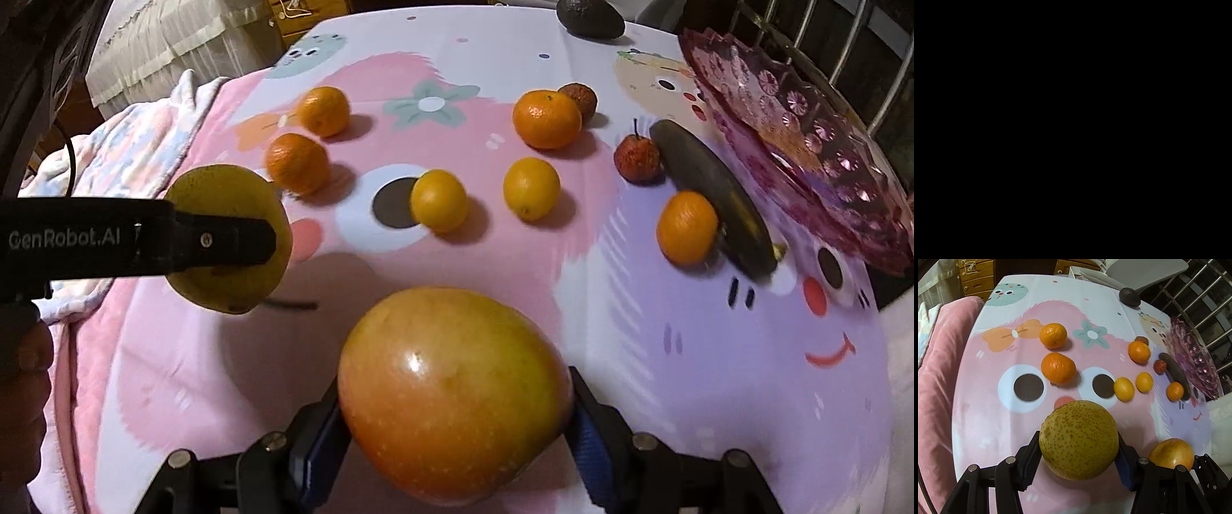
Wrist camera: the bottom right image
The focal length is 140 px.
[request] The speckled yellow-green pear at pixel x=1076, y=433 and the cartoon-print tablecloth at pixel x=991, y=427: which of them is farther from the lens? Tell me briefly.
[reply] The cartoon-print tablecloth is the more distant one.
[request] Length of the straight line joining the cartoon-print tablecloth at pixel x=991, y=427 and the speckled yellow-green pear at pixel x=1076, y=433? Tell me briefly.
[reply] They're about 12.8 cm apart.
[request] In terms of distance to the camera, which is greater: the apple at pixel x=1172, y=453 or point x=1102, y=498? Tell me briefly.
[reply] It would be point x=1102, y=498.
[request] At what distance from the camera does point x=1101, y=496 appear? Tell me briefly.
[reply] I'd estimate 14.5 cm.
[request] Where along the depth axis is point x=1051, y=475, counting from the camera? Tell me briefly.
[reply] Somewhere near 14.3 cm.
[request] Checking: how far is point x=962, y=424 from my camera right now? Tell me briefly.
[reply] Close to 13.3 cm.
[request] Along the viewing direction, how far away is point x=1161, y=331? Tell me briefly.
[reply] I'd say 35.4 cm.
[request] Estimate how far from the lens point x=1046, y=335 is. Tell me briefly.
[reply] Maybe 18.0 cm.
